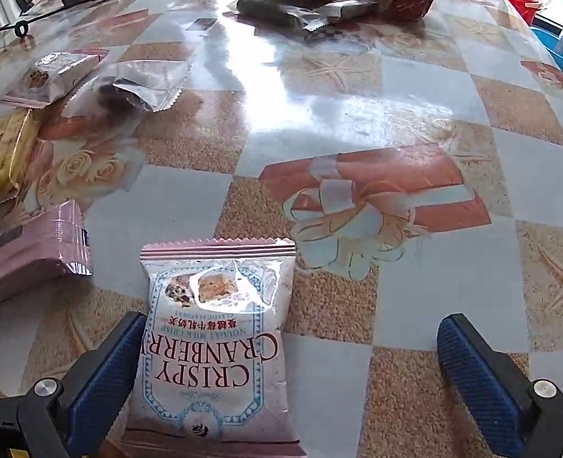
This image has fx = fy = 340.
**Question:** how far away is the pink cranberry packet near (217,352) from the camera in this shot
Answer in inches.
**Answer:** 3.7

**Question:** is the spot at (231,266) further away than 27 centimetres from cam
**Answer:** no

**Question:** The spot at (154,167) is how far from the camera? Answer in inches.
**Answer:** 6.1

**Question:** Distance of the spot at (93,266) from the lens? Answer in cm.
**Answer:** 12.9

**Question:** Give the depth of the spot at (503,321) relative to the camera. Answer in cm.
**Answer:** 10.9

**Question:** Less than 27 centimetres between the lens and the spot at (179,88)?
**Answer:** yes

